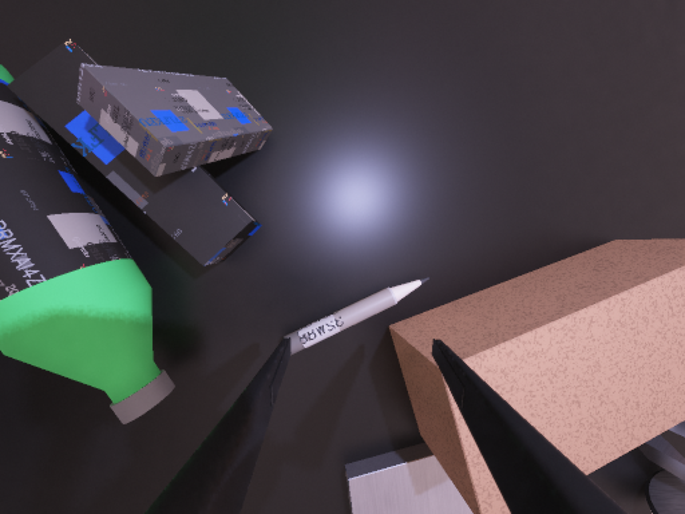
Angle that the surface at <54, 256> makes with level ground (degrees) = 40
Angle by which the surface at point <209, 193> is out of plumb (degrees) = 90
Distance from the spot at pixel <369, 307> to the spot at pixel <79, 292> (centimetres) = 17.5
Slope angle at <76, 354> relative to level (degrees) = 27
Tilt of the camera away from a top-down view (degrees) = 11
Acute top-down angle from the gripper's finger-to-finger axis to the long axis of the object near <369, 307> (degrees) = 23
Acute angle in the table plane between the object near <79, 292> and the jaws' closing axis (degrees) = 61
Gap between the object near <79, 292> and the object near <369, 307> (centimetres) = 7.4
